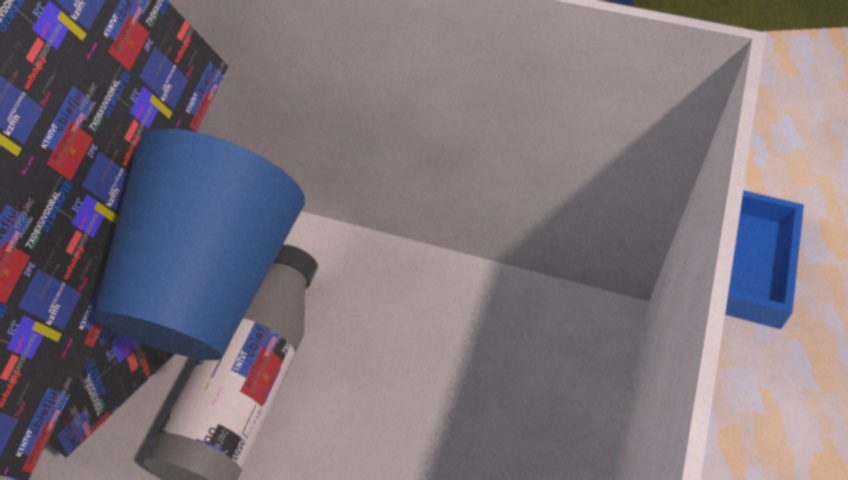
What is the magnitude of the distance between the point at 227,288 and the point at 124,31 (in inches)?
4.94

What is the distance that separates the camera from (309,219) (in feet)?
1.866

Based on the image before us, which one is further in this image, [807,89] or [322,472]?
[807,89]

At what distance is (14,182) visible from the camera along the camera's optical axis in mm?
327

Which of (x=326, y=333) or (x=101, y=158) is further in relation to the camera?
(x=326, y=333)

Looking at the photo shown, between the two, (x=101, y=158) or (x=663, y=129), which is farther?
(x=663, y=129)

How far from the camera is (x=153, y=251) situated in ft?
1.068

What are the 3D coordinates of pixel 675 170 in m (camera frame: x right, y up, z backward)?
(0.128, 0.035, -0.425)

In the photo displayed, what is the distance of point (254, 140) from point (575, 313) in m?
0.228

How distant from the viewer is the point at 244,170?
33.8cm

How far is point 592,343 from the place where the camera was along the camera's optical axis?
511 millimetres

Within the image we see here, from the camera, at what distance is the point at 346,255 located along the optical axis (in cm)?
55.1

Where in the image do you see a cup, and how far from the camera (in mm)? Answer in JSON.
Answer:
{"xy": [194, 241], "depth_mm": 328}

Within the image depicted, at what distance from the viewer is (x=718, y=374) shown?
50.1cm

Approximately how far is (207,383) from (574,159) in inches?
9.03

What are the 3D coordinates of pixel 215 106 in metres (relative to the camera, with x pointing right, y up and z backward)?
(-0.126, 0.081, -0.507)

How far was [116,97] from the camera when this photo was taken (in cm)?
36.4

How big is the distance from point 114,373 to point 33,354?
87mm
